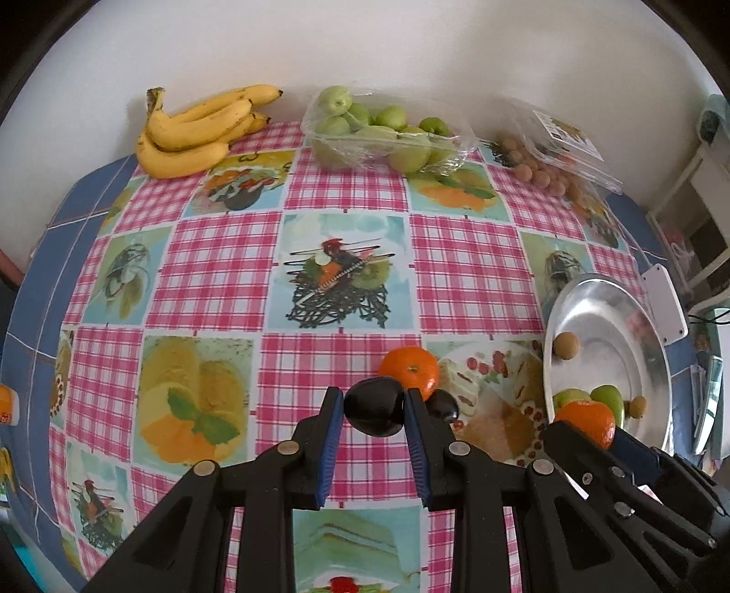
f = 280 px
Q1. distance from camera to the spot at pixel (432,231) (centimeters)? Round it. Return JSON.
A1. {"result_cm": 26}

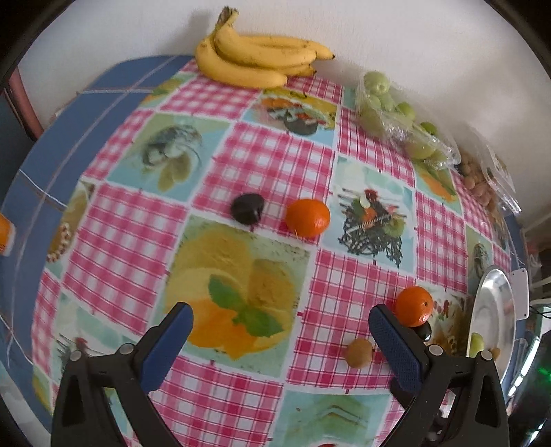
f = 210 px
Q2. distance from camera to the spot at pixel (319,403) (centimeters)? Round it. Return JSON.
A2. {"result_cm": 15}

